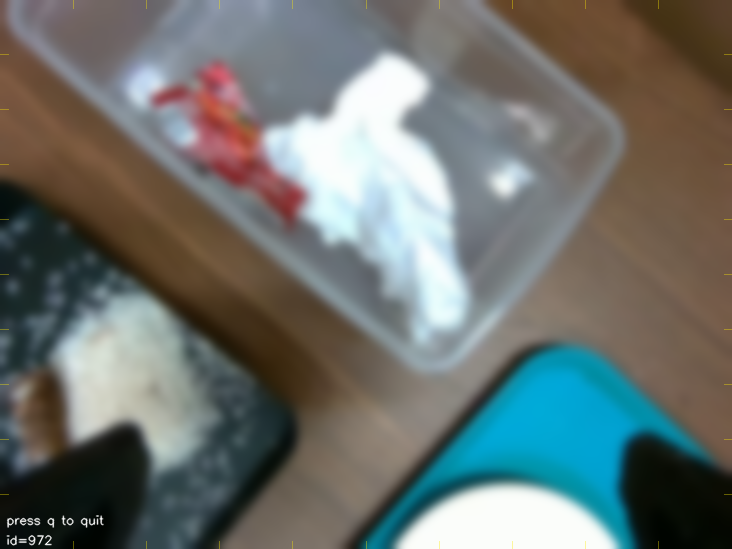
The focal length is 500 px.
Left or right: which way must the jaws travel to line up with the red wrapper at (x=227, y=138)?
left
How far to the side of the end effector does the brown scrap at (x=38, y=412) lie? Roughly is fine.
23 centimetres left
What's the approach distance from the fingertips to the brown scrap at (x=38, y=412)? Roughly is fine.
around 18 centimetres
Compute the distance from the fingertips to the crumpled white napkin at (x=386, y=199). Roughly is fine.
around 24 centimetres
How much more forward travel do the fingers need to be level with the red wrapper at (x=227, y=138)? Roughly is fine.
around 29 centimetres
